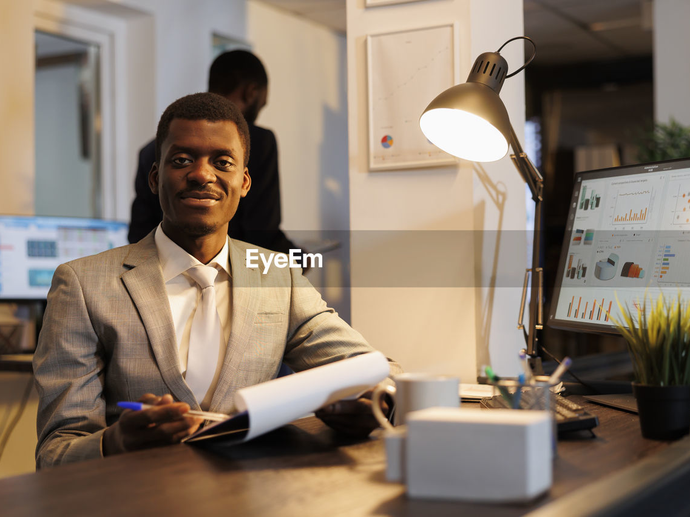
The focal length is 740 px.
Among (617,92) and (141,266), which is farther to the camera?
(617,92)

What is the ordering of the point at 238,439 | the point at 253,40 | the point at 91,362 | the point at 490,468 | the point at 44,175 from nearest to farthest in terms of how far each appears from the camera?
the point at 490,468 < the point at 238,439 < the point at 91,362 < the point at 44,175 < the point at 253,40

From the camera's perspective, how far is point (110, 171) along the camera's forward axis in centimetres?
395

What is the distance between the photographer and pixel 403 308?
6.99 ft

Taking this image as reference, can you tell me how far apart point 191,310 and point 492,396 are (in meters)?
0.61

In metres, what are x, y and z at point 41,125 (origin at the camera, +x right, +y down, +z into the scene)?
(-1.52, -0.67, 3.71)

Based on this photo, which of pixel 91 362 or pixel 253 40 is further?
pixel 253 40

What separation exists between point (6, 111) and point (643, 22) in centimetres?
420

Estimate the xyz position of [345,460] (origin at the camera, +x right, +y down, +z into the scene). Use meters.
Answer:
(0.00, 0.28, 1.03)

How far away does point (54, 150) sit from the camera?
3.79 metres

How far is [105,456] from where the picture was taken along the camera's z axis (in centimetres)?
112

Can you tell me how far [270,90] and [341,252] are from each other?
1.13 meters

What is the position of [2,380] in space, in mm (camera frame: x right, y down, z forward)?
(-1512, 538, 3274)

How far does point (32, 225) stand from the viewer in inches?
127

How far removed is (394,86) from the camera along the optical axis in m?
2.13

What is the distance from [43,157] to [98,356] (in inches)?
107

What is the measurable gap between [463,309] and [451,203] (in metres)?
0.29

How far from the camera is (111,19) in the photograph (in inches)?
153

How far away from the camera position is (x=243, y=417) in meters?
1.00

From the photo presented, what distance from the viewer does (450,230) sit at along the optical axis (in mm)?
2061

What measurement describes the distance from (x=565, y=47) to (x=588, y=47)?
0.67 ft

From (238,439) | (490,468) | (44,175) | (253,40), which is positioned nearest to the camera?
(490,468)

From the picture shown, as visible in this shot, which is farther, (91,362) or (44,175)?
(44,175)
